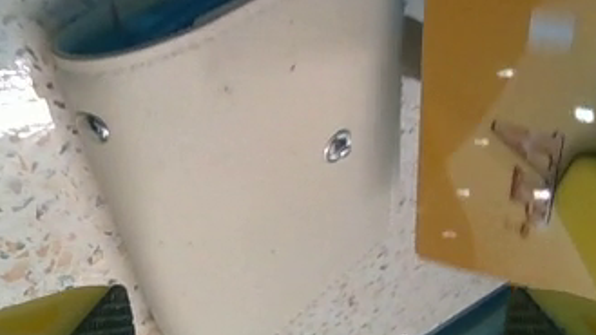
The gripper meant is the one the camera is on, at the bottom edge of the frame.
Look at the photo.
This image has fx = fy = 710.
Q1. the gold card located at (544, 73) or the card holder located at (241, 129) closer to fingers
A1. Closest is the card holder.

